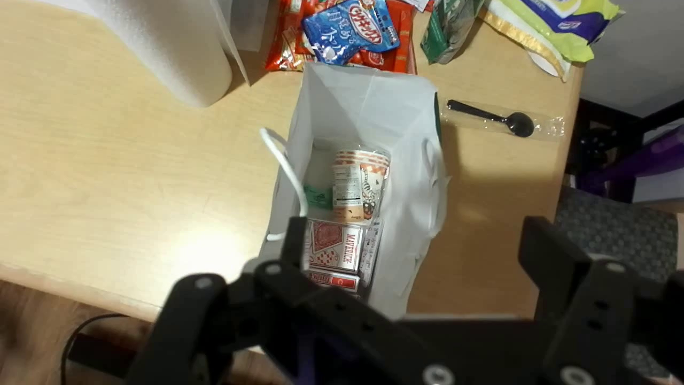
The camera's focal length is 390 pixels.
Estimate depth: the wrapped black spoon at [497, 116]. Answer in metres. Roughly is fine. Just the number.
0.60

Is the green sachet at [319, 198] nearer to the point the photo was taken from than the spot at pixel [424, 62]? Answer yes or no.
Yes.

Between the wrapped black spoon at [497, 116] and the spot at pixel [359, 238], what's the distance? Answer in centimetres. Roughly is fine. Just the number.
29

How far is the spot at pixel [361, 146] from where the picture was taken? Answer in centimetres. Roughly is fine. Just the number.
52

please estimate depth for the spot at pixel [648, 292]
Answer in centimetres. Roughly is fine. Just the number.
11

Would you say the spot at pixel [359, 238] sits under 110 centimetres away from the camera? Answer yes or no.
Yes.

